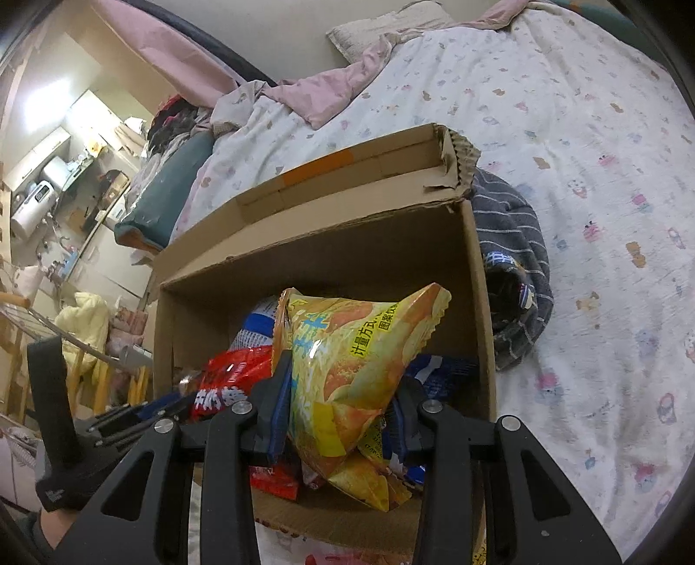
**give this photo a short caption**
gripper holding a snack bag over a box

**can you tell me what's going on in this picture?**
a black gripper is holding a yellow packet at an open cardboard box of other packets, on a bed with a white patterned sheet.

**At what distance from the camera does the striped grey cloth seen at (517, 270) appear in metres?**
The striped grey cloth seen at (517, 270) lies at roughly 0.150 m from the camera.

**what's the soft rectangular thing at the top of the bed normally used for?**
resting your head on

